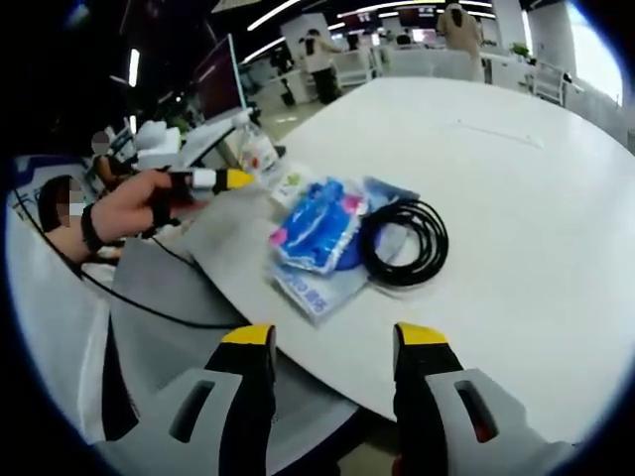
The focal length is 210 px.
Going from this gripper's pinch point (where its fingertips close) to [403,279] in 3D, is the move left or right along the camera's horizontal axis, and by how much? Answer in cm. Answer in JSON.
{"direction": "right", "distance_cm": 7.0}

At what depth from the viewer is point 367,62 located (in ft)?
7.318

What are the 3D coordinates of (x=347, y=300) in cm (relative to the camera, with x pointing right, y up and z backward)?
(2.3, -7.7, -22.8)

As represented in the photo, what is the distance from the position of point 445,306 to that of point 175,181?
354 millimetres

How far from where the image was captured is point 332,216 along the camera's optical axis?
280 mm

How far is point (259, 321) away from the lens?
0.244 metres

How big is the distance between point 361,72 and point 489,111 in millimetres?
2677

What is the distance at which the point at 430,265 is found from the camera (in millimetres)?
211

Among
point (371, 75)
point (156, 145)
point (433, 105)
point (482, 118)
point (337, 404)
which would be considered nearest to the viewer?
point (337, 404)

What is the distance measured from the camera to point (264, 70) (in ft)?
10.986

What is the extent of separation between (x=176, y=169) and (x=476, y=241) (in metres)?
0.395

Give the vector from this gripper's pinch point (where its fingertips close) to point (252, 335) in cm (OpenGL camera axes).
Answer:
(-4.7, 0.6, 4.0)

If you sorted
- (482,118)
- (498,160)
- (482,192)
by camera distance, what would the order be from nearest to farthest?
(482,192) → (498,160) → (482,118)

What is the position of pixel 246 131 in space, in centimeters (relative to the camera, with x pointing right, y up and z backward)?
(-14.6, 18.2, -32.9)

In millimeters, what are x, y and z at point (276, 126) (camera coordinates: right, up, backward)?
(-869, 1797, -3178)

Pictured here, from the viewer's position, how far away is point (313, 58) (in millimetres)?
2464

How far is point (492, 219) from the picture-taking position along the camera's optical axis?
22.4 centimetres

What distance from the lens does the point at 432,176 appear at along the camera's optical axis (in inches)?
12.26

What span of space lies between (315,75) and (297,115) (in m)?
0.781

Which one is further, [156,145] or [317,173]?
[317,173]

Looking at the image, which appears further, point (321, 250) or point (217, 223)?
point (217, 223)

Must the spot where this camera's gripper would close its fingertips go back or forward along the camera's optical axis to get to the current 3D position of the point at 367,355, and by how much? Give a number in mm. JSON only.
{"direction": "forward", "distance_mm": 55}

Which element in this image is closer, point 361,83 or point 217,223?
point 217,223

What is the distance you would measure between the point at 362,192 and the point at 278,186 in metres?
0.132

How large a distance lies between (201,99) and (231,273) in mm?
679

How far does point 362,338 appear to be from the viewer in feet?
0.642

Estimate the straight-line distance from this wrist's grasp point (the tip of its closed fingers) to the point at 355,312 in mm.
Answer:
97
